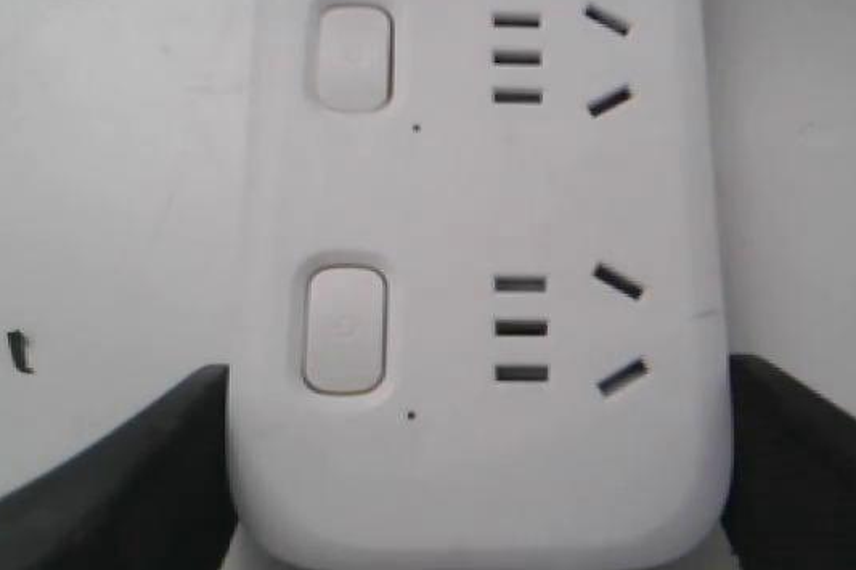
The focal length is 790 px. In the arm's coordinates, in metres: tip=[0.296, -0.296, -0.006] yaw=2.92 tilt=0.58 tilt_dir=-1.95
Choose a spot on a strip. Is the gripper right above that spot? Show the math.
Strip: pixel (474, 485)
Going straight down, the gripper lands at: (481, 449)
Offset right in the image ~ -0.003 m
Offset up in the image ~ -0.003 m
Image right, in the arm's axes = (cos(yaw), sin(yaw)) = (cos(2.92), sin(2.92)) = (-0.976, 0.220)
Image up, in the arm's axes = (-sin(yaw), cos(yaw)) = (-0.220, -0.976)
Move = offset right * image right + offset up * image up = -0.003 * (-0.976, 0.220) + (-0.003) * (-0.220, -0.976) = (0.004, 0.002) m
Target = tip + move = (0.296, -0.296) + (0.004, 0.002) = (0.300, -0.294) m
Length of the move = sqrt(0.004**2 + 0.002**2) = 0.004 m
Lined up (within 0.02 m)? 0.004 < 0.02, so yes
